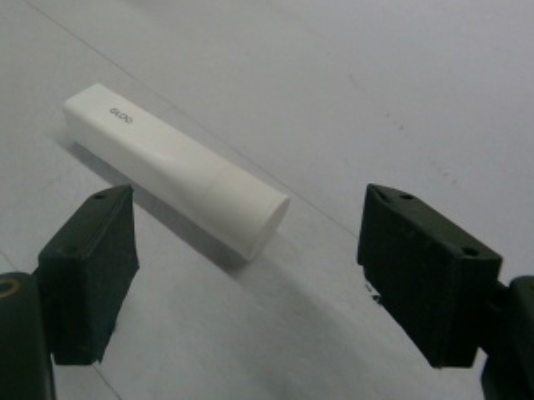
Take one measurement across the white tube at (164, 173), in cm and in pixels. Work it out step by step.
Real span ≈ 2.3 cm
Endpoints: (151, 193), (189, 139)
Span in the image = √((189 - 151)² + (193 - 139)²) = 66 px
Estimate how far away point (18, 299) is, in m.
0.06
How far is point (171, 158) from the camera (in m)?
0.13
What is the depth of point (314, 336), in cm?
11.8
